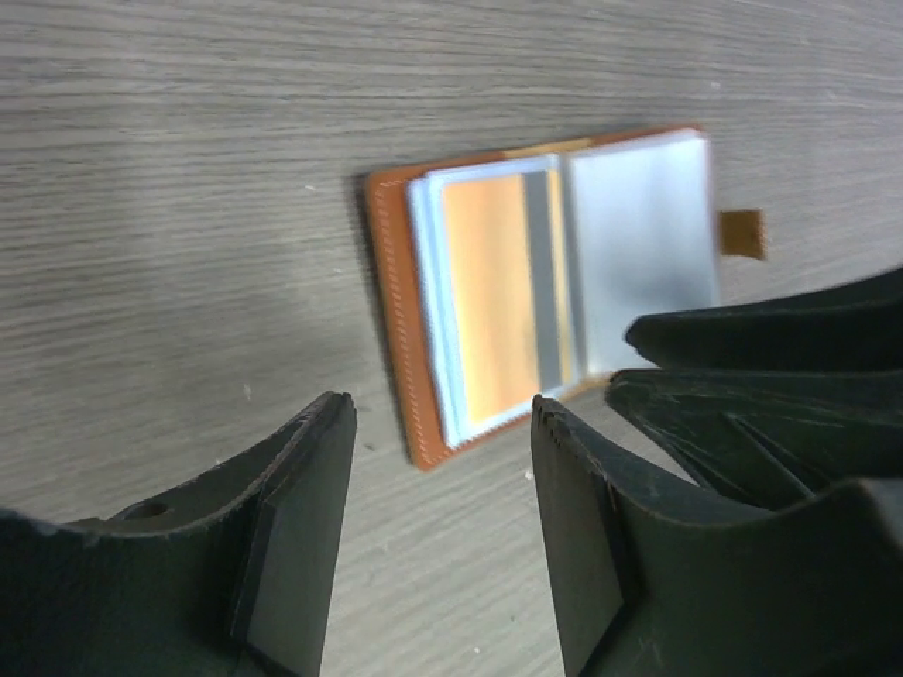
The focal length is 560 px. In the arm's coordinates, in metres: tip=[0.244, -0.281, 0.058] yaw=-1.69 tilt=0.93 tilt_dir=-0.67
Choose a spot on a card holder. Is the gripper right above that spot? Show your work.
Card holder: pixel (522, 257)
Going straight down, the gripper lands at: (366, 383)
Gap right in the picture ≈ 0.057 m
Gap up in the picture ≈ 0.042 m
Picture right, in the arm's axes = (cos(yaw), sin(yaw)) = (cos(-1.69), sin(-1.69)) = (-0.119, -0.993)
Picture up, in the arm's axes = (-sin(yaw), cos(yaw)) = (0.993, -0.119)
Move = gap right * picture right + gap up * picture up = 0.057 * (-0.119, -0.993) + 0.042 * (0.993, -0.119) = (0.035, -0.062) m
New position = tip + move = (0.244, -0.281) + (0.035, -0.062) = (0.279, -0.343) m
Length of the move = sqrt(0.035^2 + (-0.062)^2) = 0.071 m
Lined up (within 0.02 m)? 0.071 >= 0.02, so no
